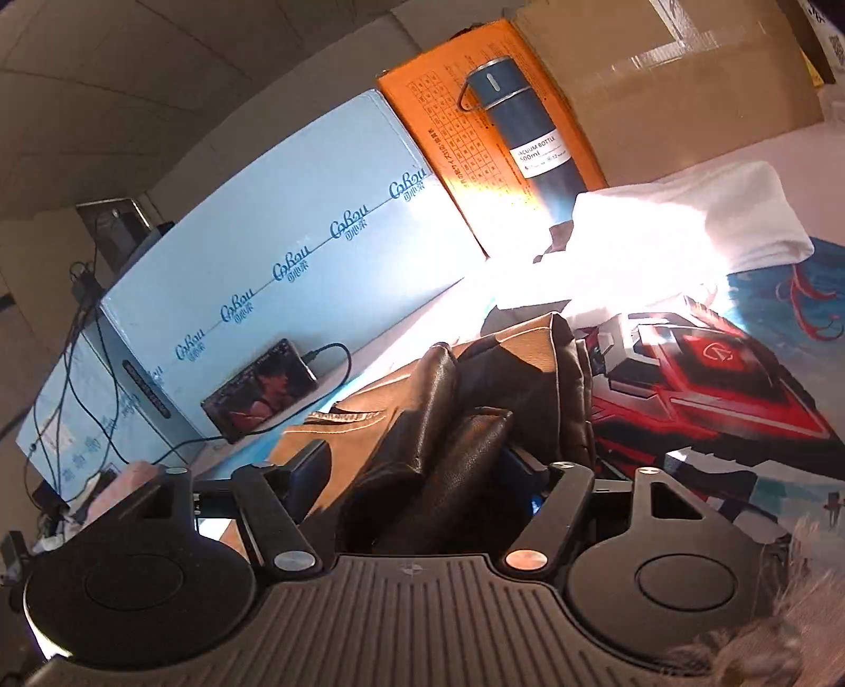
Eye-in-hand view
Input: The white cloth or the phone, farther from camera?
Output: The phone.
Input: I'm about to grab the phone. How wide is it?
Output: 71mm.
Input: How far into the scene is the light blue box at <338, 232>, counting from the camera?
Output: 459mm.
